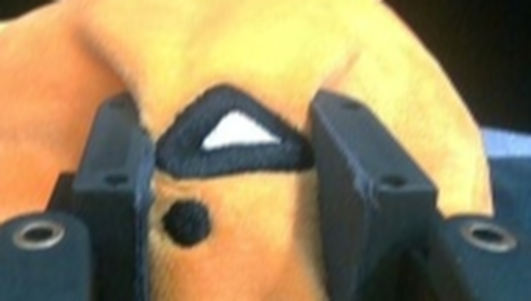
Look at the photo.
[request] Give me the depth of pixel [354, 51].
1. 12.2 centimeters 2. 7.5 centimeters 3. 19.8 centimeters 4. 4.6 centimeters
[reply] 1.
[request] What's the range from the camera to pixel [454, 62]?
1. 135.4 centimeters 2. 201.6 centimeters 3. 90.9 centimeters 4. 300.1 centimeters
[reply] 1.
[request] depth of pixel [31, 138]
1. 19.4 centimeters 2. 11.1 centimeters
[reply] 2.
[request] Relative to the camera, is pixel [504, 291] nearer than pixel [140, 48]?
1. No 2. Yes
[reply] 2.
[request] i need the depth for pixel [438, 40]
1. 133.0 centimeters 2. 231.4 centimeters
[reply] 1.
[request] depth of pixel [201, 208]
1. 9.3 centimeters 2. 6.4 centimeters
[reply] 1.
